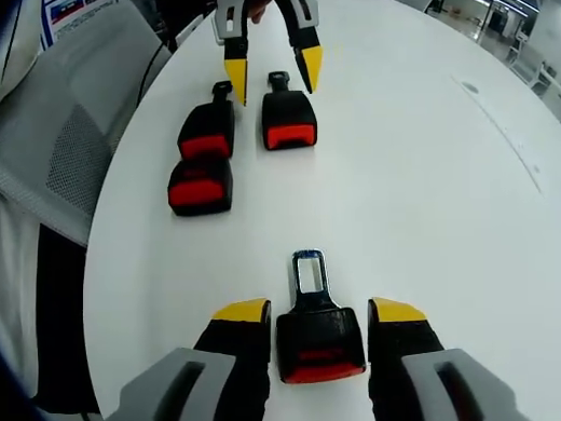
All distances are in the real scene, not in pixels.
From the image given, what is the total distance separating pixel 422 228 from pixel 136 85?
506 mm

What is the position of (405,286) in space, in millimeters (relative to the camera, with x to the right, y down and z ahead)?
(91, 58, 146)

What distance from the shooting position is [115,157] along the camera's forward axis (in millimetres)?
236

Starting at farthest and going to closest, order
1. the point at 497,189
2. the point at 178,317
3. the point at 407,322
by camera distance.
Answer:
the point at 497,189
the point at 178,317
the point at 407,322

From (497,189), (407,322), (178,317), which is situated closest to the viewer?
(407,322)

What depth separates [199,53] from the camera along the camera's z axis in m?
0.388

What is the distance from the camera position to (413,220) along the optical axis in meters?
0.173

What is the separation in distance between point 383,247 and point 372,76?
11.47 inches

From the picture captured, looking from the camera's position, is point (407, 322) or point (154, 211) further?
point (154, 211)

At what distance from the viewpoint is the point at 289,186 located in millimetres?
197

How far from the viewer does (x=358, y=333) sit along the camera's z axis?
0.369ft

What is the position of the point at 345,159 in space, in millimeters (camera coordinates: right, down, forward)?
(62, -49, 210)

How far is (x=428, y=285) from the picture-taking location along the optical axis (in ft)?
0.472

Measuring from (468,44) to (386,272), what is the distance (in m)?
1.042

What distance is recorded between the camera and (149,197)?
0.655 ft

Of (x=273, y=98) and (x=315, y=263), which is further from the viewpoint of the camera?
(x=273, y=98)

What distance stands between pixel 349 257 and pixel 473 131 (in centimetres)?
29.3

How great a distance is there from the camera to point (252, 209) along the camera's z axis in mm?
186

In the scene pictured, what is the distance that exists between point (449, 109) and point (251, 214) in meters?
0.340

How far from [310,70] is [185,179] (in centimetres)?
15.6

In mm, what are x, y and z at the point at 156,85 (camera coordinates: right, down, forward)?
(-229, -218, 324)

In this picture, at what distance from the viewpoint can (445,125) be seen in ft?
0.791

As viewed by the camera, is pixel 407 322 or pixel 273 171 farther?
pixel 273 171
